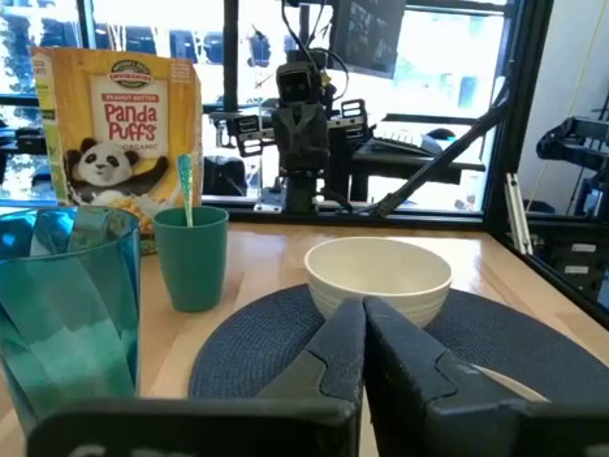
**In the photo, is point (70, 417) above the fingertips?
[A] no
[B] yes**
[A] no

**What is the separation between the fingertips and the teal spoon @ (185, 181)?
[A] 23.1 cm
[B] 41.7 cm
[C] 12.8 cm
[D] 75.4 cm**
[B] 41.7 cm

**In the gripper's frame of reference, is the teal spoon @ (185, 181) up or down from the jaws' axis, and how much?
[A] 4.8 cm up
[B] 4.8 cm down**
[B] 4.8 cm down

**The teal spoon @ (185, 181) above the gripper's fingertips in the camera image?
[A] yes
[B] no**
[A] yes

